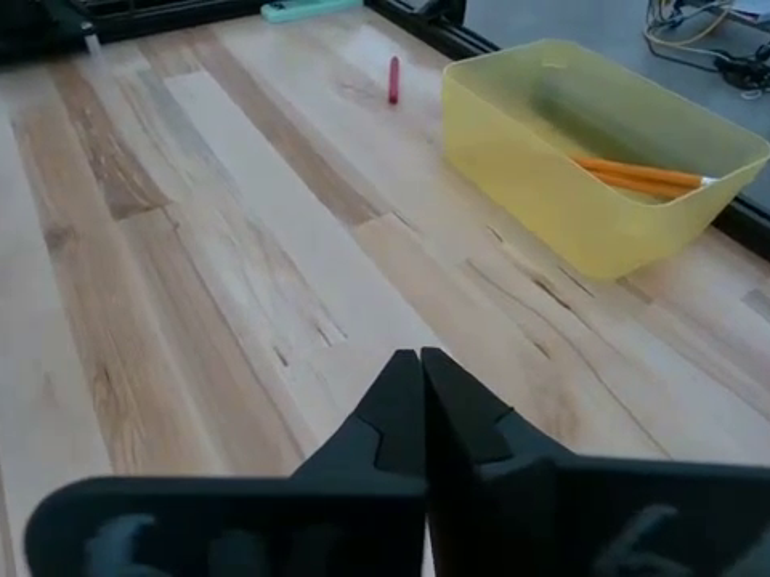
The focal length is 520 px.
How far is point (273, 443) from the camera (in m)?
0.251
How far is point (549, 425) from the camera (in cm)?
26.2
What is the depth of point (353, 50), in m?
0.542
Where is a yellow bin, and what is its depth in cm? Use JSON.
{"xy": [547, 104], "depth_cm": 44.0}
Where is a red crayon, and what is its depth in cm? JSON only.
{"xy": [393, 63], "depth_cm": 51.3}
